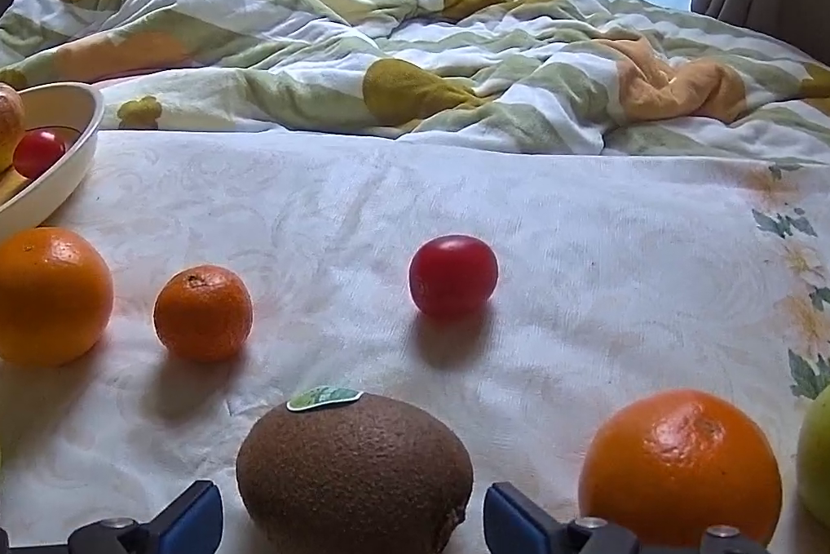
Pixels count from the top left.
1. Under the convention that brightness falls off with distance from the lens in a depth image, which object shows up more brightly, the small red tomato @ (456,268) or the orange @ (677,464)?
The orange.
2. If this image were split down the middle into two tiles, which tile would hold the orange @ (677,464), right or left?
Right.
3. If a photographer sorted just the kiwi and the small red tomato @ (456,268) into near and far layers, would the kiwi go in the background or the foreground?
The foreground.
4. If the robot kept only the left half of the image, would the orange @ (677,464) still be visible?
No.
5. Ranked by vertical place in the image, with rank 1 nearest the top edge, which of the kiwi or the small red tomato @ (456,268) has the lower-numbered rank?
The small red tomato.
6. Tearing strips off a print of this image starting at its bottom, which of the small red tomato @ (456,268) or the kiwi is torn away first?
The kiwi.
